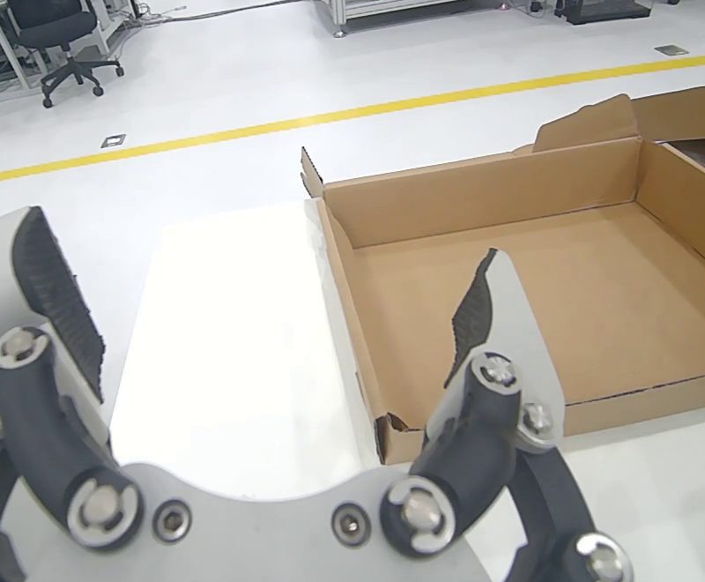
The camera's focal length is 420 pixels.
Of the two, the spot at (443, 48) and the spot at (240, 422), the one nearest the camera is the spot at (240, 422).
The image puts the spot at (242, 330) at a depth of 0.4 metres.
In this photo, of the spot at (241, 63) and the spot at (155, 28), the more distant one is the spot at (155, 28).
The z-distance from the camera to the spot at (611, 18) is 2.7 metres.
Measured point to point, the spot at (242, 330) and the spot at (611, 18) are 3.4 metres apart.
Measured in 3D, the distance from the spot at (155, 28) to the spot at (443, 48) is 2.6 metres.
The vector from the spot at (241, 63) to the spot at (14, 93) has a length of 1.8 metres.
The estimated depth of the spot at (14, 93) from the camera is 2.5 metres.
